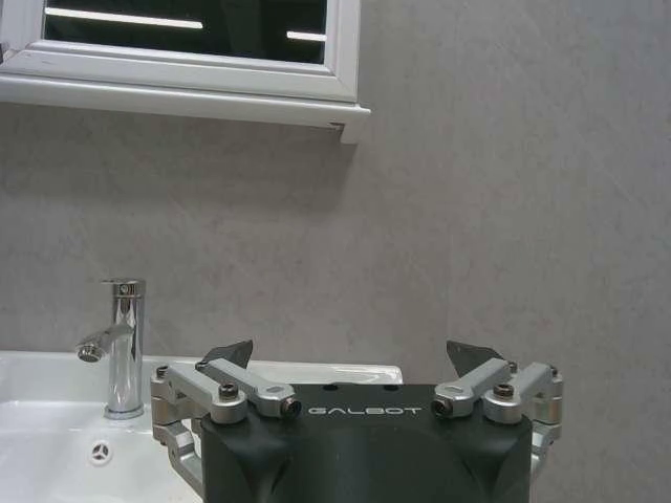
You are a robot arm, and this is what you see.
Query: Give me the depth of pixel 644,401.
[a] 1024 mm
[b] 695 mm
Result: [b]
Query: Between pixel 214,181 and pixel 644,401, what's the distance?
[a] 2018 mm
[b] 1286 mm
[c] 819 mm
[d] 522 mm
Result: [c]
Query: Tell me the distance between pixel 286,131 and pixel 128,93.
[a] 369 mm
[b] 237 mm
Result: [b]
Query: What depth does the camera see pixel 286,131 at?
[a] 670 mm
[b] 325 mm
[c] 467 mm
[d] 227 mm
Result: [a]
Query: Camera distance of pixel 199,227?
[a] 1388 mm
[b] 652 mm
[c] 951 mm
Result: [b]
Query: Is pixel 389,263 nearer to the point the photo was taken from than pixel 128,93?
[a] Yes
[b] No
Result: [b]
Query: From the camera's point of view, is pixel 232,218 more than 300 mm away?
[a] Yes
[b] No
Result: [a]
